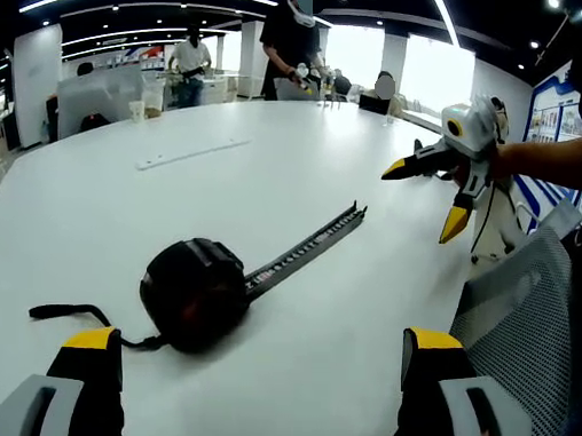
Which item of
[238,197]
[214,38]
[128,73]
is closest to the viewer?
[238,197]

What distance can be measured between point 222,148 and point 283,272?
1.387 feet

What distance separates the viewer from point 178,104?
2552 mm

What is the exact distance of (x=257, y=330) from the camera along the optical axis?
0.683 ft

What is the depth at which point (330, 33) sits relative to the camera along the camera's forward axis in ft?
15.509

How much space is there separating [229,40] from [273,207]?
6767mm

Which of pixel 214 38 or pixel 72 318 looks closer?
pixel 72 318

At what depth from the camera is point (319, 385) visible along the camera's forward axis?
0.171 meters

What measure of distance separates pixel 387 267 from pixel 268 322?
0.577 feet

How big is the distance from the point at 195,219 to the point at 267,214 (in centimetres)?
10.7

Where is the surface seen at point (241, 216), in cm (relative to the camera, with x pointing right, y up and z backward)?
(-7.2, 0.2, -34.7)

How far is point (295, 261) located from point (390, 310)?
125mm

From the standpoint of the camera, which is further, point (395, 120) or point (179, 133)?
point (395, 120)

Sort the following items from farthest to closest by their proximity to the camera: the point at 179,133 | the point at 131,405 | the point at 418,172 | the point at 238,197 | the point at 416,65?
the point at 416,65 → the point at 179,133 → the point at 238,197 → the point at 418,172 → the point at 131,405

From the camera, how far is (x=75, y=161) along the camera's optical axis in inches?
17.47

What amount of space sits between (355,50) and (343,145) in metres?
5.514

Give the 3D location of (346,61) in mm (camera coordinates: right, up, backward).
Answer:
(1416, 3751, -4831)

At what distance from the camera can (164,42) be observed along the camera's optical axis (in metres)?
4.366

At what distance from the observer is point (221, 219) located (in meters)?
0.336

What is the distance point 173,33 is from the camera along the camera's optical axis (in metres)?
4.332

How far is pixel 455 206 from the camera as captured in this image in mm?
270

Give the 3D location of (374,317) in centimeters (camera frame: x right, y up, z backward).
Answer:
(9.2, -10.7, -23.5)
